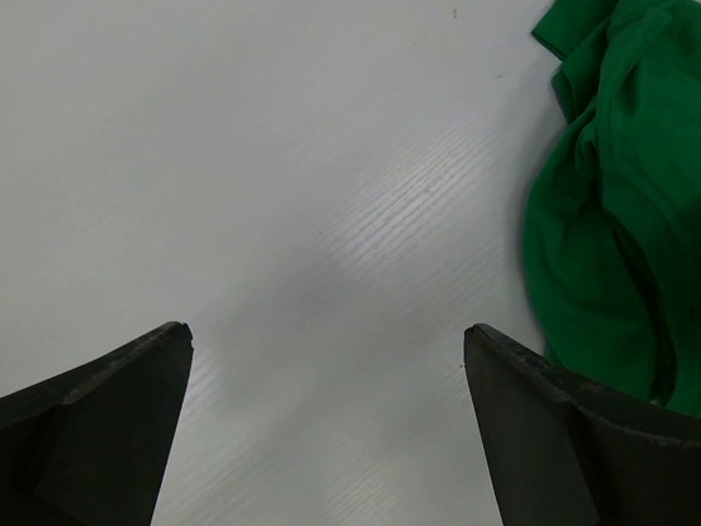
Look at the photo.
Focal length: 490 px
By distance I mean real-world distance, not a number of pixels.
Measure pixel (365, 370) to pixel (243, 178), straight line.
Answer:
5.3 inches.
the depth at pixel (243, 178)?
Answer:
11.5 inches.
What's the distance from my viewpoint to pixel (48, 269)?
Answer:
10.6 inches.
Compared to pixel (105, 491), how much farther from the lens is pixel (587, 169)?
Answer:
7.5 inches.
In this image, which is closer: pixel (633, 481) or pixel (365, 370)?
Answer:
Pixel (633, 481).
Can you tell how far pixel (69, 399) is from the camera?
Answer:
3.4 inches.
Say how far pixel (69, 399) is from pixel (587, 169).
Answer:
11.2 inches.
